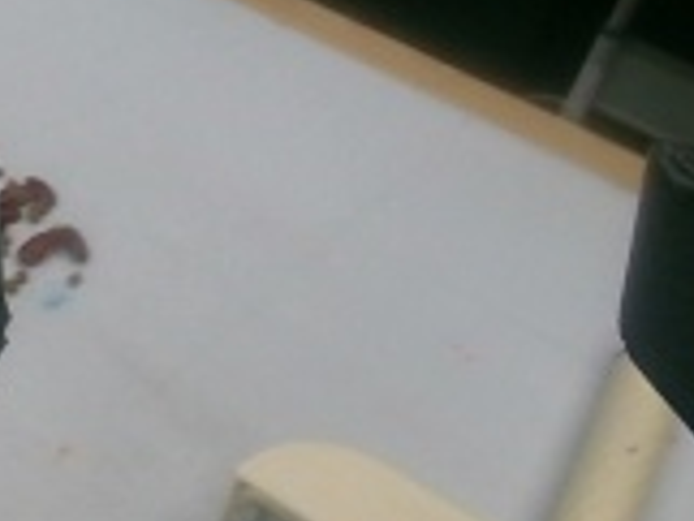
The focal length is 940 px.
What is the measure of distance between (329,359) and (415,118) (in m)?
0.200

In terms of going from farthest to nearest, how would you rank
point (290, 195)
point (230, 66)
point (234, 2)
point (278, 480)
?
point (234, 2), point (230, 66), point (290, 195), point (278, 480)

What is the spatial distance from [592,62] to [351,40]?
1262 mm

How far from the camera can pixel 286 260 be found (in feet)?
1.129

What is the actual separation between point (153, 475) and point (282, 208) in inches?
5.75

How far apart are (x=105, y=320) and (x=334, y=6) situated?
191.9 cm

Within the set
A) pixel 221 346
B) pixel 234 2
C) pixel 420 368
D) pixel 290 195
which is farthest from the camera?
pixel 234 2

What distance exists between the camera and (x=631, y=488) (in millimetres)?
306

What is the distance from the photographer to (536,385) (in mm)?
333

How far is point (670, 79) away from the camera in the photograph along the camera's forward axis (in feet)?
5.566

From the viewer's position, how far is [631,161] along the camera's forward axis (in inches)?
21.49

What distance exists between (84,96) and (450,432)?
21.1cm

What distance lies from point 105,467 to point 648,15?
1.607 metres

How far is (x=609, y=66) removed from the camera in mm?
1726

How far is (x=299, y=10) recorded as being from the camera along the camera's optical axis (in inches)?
23.14

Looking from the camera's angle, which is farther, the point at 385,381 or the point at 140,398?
the point at 385,381

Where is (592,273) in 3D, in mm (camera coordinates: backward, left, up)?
(-404, -100, -4)

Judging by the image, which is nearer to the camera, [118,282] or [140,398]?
[140,398]

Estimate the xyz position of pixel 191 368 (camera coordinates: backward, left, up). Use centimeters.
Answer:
(-28.5, 4.8, -3.2)

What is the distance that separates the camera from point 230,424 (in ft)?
0.895

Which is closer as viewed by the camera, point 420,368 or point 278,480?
point 278,480

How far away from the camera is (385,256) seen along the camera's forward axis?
1.206ft

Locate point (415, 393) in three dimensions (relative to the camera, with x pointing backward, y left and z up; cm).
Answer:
(-31.0, -2.1, -4.2)
